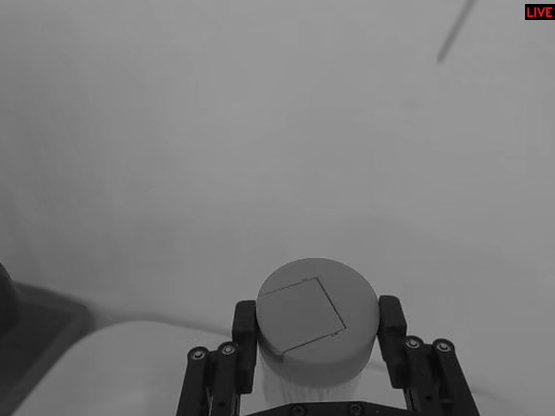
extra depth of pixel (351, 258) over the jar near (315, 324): 12 centimeters
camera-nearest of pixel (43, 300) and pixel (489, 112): pixel (489, 112)
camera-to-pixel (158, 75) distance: 25 centimeters
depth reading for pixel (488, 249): 26 centimeters
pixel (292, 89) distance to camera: 24 centimeters
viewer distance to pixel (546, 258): 25 centimeters
